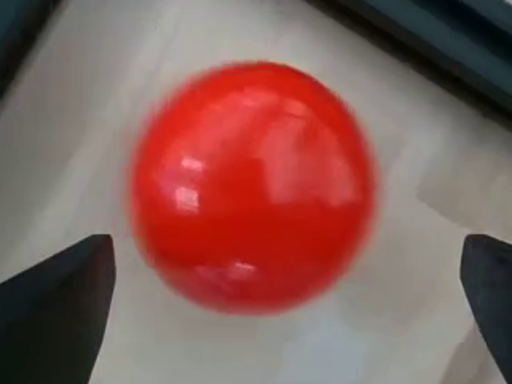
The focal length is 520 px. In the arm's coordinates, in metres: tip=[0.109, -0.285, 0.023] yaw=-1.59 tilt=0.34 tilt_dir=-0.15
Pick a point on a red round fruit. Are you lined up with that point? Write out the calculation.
Red round fruit: at (249, 187)
Spot straight below the gripper: (299, 249)
Offset right in the image ≈ -0.011 m
Offset up in the image ≈ 0.014 m
Image right, in the arm's axes = (cos(yaw), sin(yaw)) = (cos(-1.59), sin(-1.59)) = (-0.019, -1.000)
Image up, in the arm's axes = (-sin(yaw), cos(yaw)) = (1.000, -0.019)
Move = offset right * image right + offset up * image up = -0.011 * (-0.019, -1.000) + 0.014 * (1.000, -0.019) = (0.014, 0.011) m
Target = tip + move = (0.109, -0.285) + (0.014, 0.011) = (0.123, -0.274) m
Length of the move = sqrt(0.014^2 + 0.011^2) = 0.018 m
Lined up (within 0.02 m)? 0.018 < 0.02, so yes
